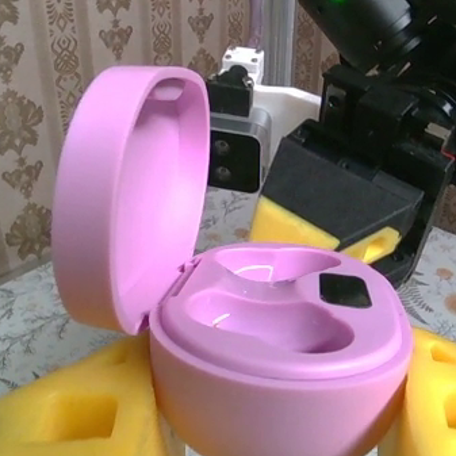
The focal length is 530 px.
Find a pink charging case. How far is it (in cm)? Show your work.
Location: (322, 384)
Edge pixels: (71, 129), (367, 449)
Size in pixels = √((367 - 71)² + (449 - 129)²) = 436 px
Actual size ≈ 5.5 cm
Depth = focal length · actual size / size in pixels = 530 · 5.5 / 436 = 6.7 cm
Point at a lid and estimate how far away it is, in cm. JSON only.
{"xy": [130, 195], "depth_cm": 8.9}
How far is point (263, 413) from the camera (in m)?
0.06
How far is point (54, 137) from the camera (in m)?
0.61
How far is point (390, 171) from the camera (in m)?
0.21
